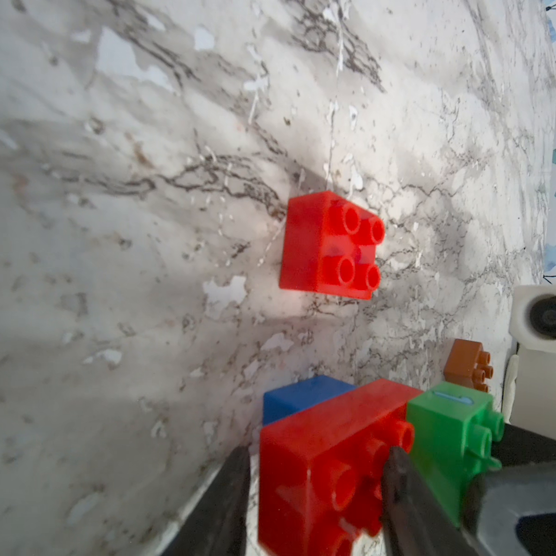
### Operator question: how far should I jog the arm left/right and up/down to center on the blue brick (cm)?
0.8cm left, 1.3cm up

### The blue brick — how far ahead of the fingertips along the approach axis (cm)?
approx. 1.0cm

